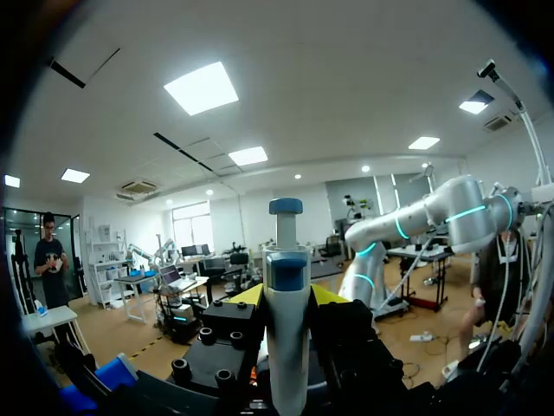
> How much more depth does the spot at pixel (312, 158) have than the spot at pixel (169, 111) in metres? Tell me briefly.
2.31 metres more distance.
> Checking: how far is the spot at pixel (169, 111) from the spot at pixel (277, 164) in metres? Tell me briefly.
My estimate is 2.62 metres.
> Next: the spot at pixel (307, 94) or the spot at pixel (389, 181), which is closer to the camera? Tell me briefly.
The spot at pixel (307, 94) is nearer.
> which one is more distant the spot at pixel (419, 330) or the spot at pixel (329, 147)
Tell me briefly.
My answer is the spot at pixel (329, 147).
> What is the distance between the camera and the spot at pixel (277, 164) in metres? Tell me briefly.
It's roughly 3.83 metres from the lens.
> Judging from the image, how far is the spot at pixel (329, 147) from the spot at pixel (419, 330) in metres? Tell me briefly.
It's about 3.29 metres.
